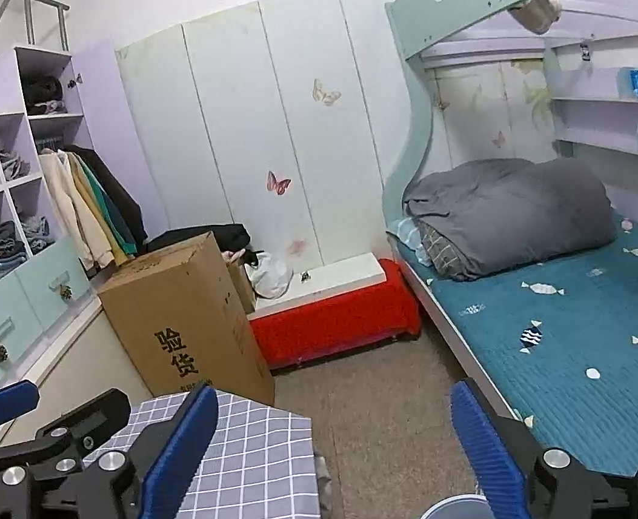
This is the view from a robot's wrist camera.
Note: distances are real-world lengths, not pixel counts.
the point at (x=339, y=30)–the point at (x=142, y=259) distance ... 4.6 feet
farther object (the point at (x=339, y=30) | the point at (x=105, y=382)) ... the point at (x=339, y=30)
depth difference (the point at (x=406, y=217) farther than the point at (x=142, y=259)) ... 1.5 feet
